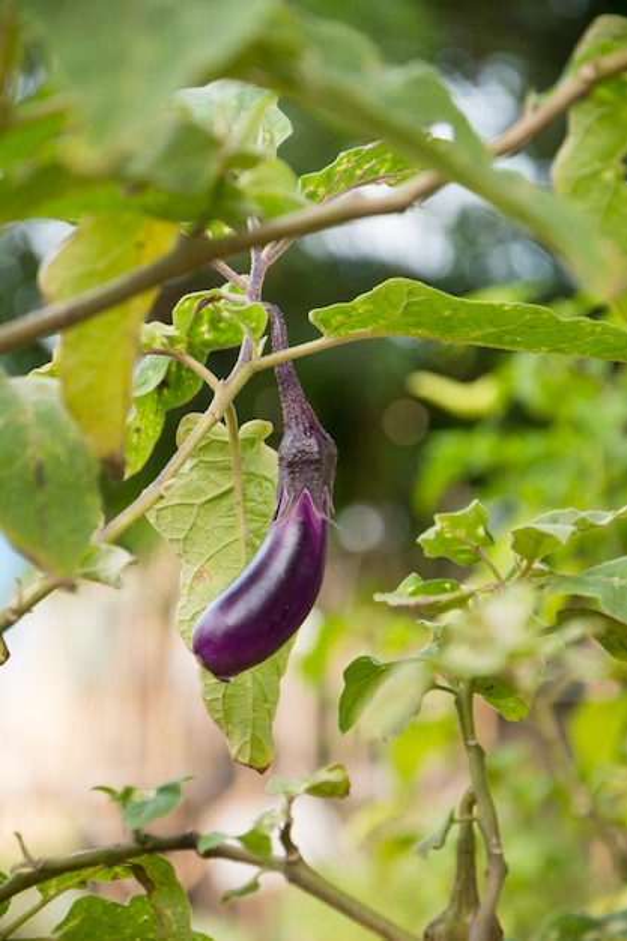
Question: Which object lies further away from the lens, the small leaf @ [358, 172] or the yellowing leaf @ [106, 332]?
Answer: the small leaf

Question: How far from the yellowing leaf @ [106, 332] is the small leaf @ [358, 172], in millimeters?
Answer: 259 millimeters

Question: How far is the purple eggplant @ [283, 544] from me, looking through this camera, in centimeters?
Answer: 83.2 centimeters

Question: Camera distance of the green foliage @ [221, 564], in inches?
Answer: 37.5 inches

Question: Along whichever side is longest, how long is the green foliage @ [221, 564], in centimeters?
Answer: 17.3 centimeters

